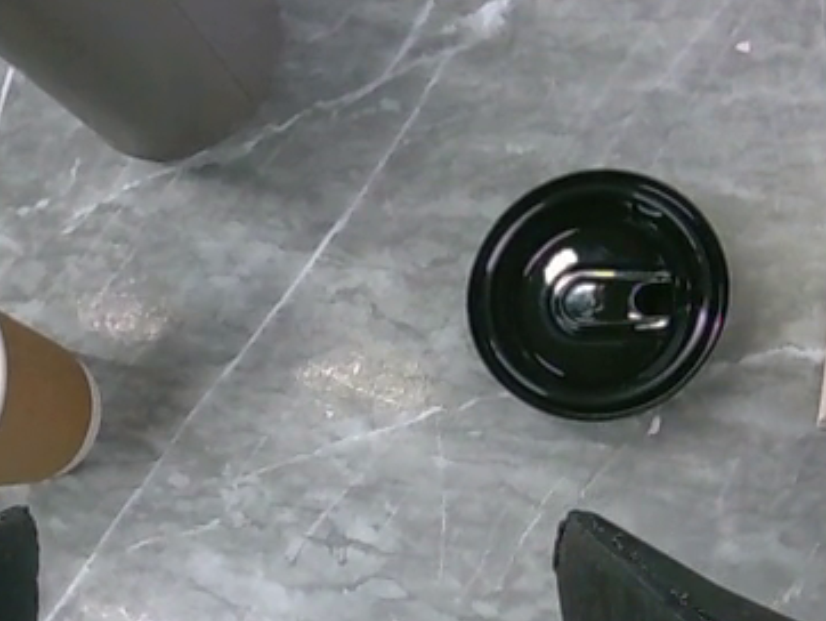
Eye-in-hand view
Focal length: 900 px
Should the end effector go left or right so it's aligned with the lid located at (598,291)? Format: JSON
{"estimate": "right"}
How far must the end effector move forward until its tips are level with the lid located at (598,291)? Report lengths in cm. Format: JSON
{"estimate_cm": 17.0}
